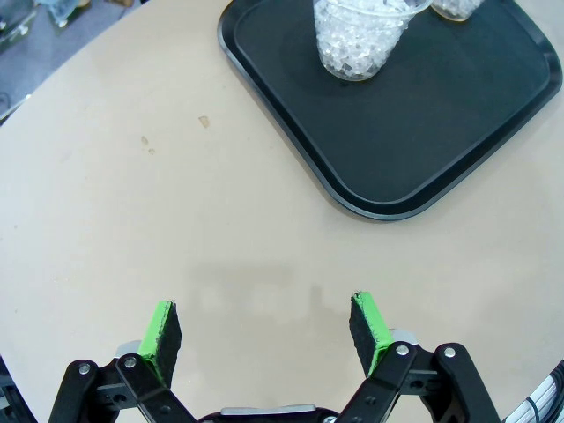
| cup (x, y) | (357, 40) |
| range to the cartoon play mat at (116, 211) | can't see any cartoon play mat |
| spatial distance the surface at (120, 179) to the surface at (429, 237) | 11 inches |
